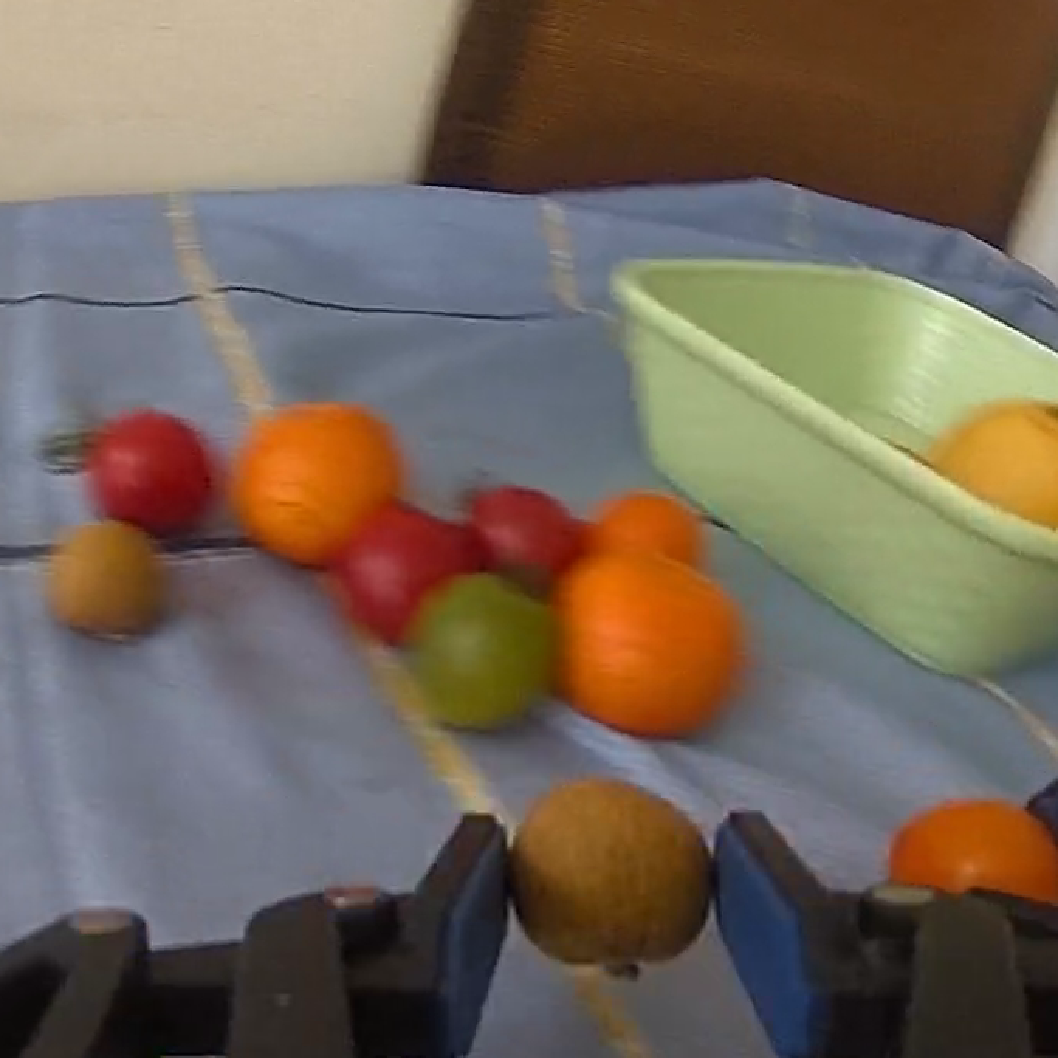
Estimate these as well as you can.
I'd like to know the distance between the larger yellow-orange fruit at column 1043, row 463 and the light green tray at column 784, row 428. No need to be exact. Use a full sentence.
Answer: The larger yellow-orange fruit at column 1043, row 463 and the light green tray at column 784, row 428 are 7 centimeters apart.
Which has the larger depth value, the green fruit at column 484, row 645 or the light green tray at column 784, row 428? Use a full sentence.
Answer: Of the two, the green fruit at column 484, row 645 and the light green tray at column 784, row 428, the farther is the light green tray.
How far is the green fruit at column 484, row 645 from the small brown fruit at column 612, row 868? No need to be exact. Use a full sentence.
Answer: The real-world distance between the green fruit at column 484, row 645 and the small brown fruit at column 612, row 868 is approximately 9 centimeters.
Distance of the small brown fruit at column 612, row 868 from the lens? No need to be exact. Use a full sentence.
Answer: In camera coordinates, the small brown fruit at column 612, row 868 has a depth of 14 centimeters.
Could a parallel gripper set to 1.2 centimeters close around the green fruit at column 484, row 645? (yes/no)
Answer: no
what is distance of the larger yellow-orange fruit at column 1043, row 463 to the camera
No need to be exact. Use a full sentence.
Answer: The larger yellow-orange fruit at column 1043, row 463 lies at roughly 29 centimeters from the camera.
